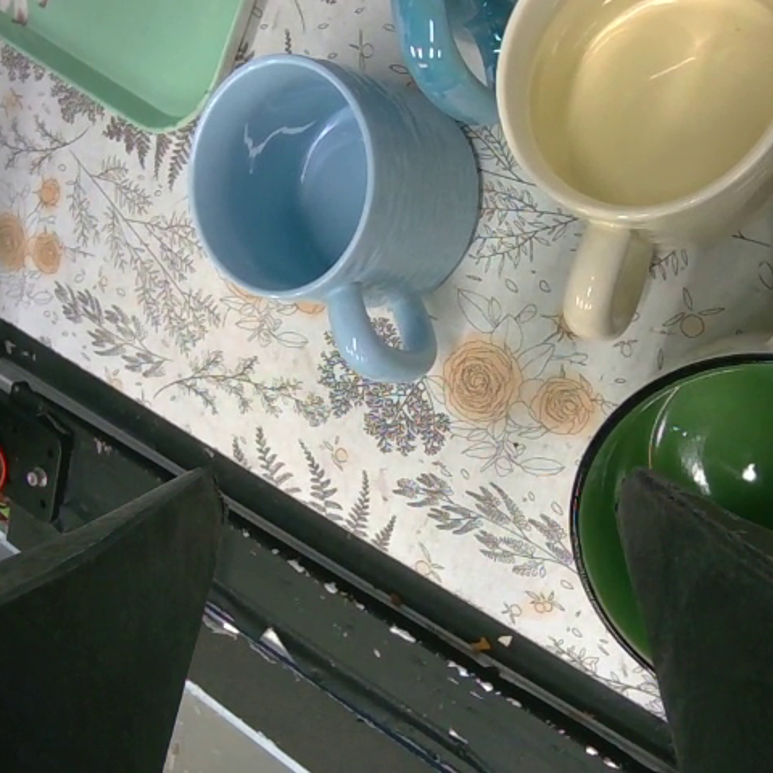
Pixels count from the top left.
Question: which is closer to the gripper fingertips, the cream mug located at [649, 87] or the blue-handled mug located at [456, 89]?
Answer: the blue-handled mug

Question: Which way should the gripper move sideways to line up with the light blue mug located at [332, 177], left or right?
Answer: left

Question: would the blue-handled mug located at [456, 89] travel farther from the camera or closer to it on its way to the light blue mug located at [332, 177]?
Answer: farther

